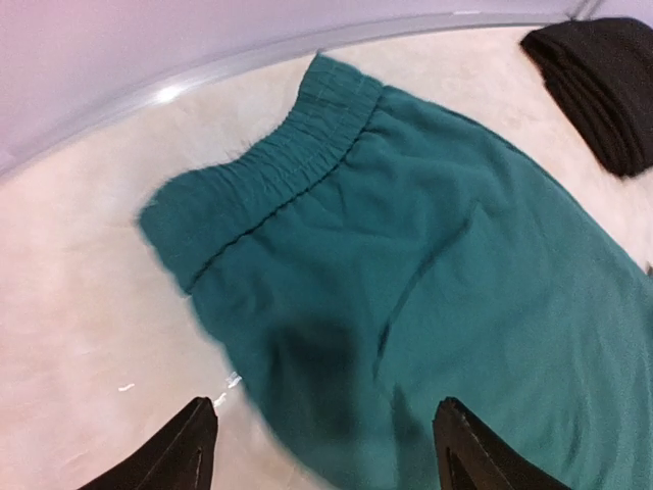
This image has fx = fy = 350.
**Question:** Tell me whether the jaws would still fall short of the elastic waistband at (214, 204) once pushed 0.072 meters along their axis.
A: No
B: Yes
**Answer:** B

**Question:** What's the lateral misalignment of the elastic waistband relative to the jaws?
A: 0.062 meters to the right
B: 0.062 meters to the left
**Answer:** B

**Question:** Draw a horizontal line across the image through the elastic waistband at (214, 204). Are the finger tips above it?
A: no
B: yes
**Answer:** A

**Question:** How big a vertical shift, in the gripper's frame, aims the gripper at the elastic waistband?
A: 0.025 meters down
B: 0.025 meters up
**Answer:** B

